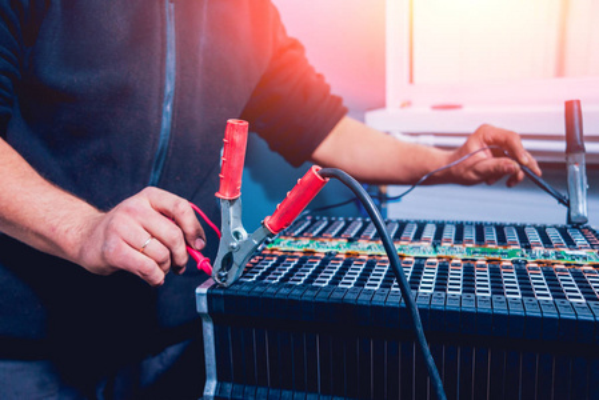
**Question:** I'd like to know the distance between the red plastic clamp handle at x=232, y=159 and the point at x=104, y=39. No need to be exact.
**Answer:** They're about 41 cm apart.

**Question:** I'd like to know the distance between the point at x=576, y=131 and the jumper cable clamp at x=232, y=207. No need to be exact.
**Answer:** They're about 56 cm apart.

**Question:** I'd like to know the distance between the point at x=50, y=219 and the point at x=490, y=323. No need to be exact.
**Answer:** They're about 48 cm apart.

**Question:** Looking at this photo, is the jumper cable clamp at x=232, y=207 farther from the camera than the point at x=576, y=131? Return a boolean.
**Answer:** false

